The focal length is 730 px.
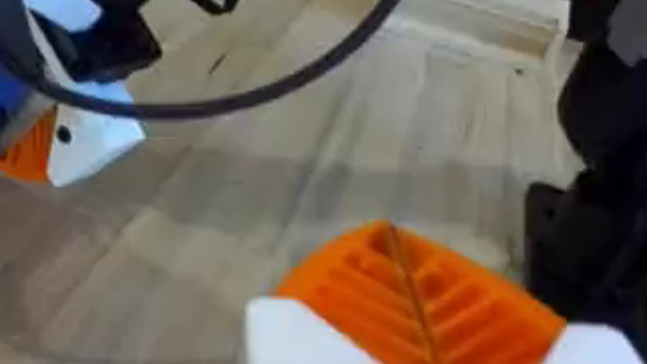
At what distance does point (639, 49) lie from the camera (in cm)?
42.4

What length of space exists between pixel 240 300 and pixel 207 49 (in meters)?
0.352

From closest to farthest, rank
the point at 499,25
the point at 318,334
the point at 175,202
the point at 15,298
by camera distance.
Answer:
1. the point at 318,334
2. the point at 15,298
3. the point at 175,202
4. the point at 499,25

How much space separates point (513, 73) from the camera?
0.818 meters

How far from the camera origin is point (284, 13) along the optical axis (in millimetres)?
829

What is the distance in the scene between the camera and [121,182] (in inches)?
19.42

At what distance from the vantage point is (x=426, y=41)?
0.846 metres

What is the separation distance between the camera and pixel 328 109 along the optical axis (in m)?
0.658

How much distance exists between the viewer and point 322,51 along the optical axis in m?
0.763

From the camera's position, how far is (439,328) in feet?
0.455

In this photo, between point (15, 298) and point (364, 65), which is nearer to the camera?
point (15, 298)

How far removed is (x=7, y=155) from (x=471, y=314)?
38.6cm

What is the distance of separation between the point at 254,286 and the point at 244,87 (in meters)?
0.263

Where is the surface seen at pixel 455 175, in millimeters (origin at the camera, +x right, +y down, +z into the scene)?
(102, -4, 608)

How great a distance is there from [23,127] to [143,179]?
9.0cm

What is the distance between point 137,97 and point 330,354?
511 mm

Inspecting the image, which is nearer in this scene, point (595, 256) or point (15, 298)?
point (15, 298)

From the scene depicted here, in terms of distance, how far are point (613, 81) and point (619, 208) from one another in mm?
72

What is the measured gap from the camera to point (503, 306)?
14.5 centimetres

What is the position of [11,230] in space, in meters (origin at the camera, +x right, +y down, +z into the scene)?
(-0.191, 0.029, 0.426)

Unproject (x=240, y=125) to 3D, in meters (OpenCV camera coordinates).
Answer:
(-0.069, -0.046, 0.598)

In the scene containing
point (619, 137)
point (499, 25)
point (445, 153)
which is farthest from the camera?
point (499, 25)
